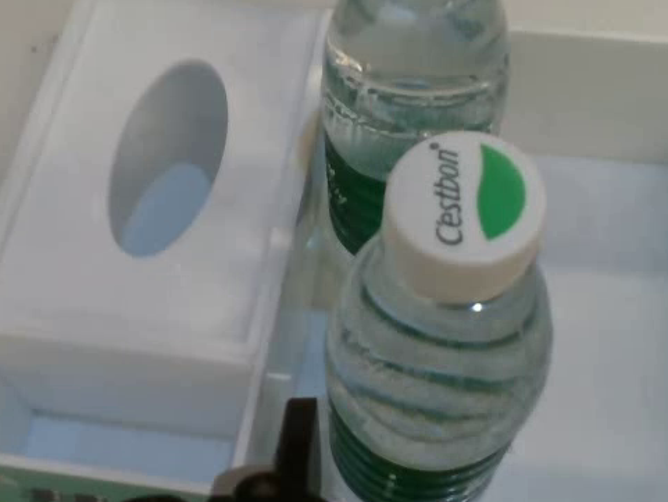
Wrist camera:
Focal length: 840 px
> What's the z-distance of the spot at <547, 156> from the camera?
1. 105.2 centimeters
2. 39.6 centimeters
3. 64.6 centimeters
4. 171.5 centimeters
2. 39.6 centimeters
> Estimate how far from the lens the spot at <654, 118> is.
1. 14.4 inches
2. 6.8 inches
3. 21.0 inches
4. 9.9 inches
1. 14.4 inches
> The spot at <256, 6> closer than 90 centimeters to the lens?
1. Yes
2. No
1. Yes
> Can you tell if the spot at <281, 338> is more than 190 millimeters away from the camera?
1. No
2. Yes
2. Yes
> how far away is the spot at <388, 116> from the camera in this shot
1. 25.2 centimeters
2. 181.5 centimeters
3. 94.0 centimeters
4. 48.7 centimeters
1. 25.2 centimeters
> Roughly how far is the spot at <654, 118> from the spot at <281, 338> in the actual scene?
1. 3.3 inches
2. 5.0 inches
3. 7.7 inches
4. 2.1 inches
3. 7.7 inches
